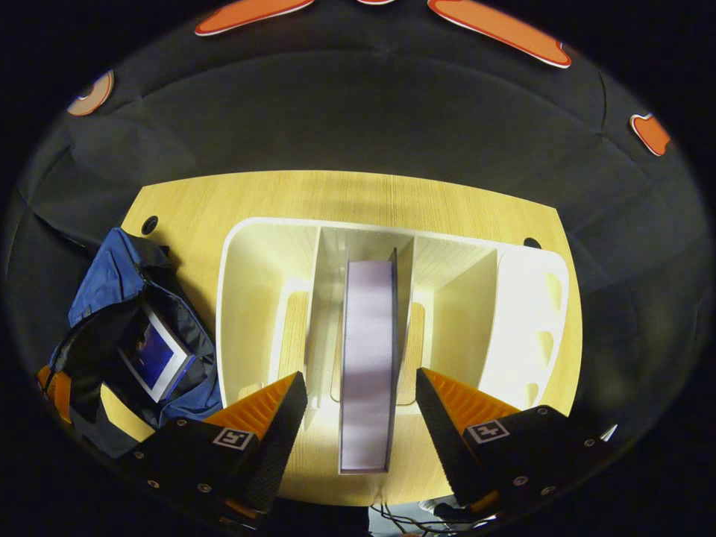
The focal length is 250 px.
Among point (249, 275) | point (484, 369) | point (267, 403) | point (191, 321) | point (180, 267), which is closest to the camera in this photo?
point (267, 403)

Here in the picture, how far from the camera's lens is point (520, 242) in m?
0.41

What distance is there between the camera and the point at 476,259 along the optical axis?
0.734 ft

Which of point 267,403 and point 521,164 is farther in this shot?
point 521,164

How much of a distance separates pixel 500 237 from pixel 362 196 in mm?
285

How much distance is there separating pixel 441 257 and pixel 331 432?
1.049ft

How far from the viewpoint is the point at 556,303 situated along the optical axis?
0.19 meters

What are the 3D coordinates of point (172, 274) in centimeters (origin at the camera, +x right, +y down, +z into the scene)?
(-34.3, 0.9, 34.8)

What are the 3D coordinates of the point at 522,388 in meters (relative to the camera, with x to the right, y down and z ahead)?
(0.176, 0.143, 0.179)

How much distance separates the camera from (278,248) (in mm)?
252

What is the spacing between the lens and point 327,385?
0.31 metres

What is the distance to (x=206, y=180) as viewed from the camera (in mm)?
436

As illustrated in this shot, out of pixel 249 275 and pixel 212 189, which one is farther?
pixel 212 189

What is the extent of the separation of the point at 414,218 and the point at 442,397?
36.1 centimetres

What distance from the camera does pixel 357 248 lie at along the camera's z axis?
0.760 feet

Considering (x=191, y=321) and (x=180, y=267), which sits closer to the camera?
(x=191, y=321)

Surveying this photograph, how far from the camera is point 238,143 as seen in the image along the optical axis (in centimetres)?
32.8

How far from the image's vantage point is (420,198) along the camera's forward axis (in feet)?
1.40

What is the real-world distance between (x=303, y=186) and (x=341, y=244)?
273 millimetres

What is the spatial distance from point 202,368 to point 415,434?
35.6 centimetres

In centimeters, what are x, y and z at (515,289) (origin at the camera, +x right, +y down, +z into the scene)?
(15.3, 2.1, 19.7)

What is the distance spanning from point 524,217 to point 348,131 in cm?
41.7

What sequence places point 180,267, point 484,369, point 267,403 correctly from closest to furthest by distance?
point 267,403
point 484,369
point 180,267
